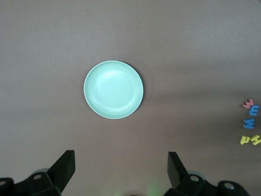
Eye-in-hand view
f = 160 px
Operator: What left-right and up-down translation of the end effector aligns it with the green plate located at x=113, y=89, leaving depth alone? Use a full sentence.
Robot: The lateral and vertical move bringing the gripper in line with the green plate located at x=113, y=89 is 5.3 cm left and 6.2 cm up.
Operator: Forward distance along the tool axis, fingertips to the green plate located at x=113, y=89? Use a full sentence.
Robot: The gripper's remaining advance to be level with the green plate located at x=113, y=89 is 39.3 cm.
